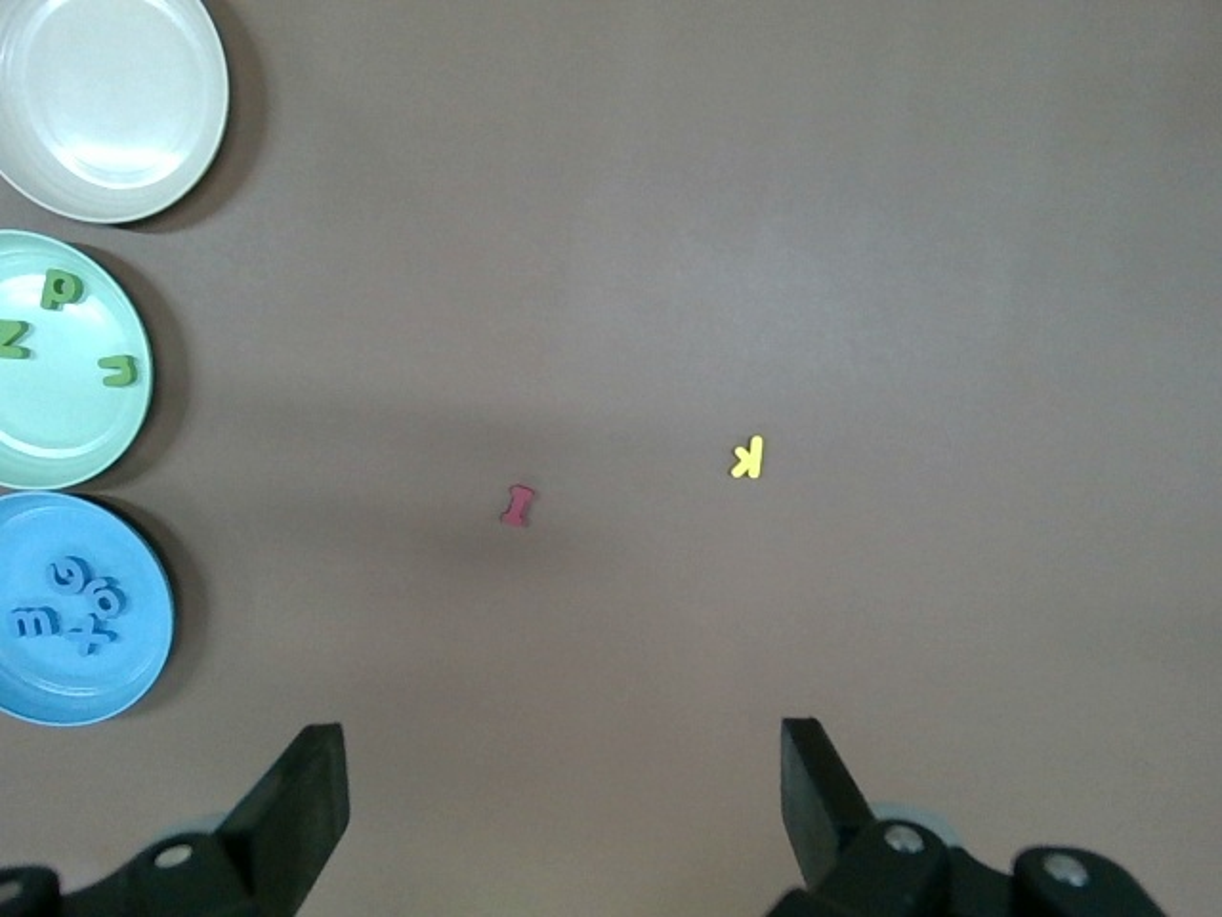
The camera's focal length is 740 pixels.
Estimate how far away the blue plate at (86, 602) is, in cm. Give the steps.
Real size ≈ 18.8 cm
Edge pixels: (86, 501), (86, 723)
Size in the image = 723 - 501 = 222 px
Depth = focal length · real size / size in the image = 740 · 18.8 / 222 = 62.7 cm
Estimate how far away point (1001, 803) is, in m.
0.625
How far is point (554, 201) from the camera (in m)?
0.565
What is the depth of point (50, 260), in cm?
56.7
